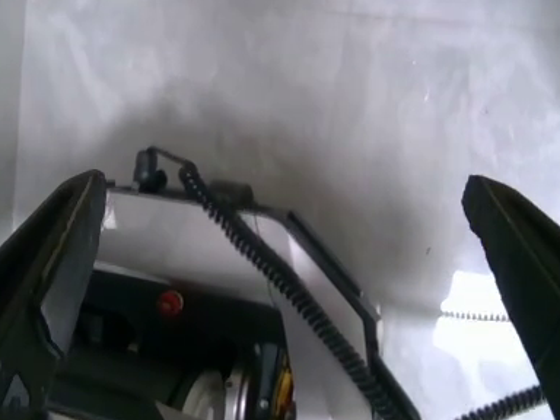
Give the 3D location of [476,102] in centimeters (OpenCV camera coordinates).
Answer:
(27.3, -15.0, 67.8)

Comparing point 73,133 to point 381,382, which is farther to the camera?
point 73,133

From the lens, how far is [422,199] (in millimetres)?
713

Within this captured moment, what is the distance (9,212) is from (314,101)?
602 millimetres

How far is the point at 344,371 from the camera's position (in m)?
0.52

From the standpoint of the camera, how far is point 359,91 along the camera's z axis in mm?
709

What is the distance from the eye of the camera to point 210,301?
54.4 cm

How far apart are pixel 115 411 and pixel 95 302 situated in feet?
0.68

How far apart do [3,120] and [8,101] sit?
0.03 meters

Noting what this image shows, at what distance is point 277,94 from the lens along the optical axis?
0.74 meters

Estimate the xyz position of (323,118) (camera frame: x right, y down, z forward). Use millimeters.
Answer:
(64, -139, 726)

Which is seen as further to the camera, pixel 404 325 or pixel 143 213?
pixel 404 325

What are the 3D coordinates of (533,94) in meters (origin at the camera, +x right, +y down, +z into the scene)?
(0.342, -0.158, 0.661)

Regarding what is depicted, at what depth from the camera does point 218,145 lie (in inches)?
30.21

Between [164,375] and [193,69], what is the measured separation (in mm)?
494

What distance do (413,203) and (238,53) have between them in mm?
354

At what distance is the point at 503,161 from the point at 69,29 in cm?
73.3

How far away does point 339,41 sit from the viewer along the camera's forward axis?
2.316ft

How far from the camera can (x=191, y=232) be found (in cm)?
52.9

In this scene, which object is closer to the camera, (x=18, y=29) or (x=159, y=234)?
(x=159, y=234)

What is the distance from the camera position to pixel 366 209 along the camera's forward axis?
0.73 meters
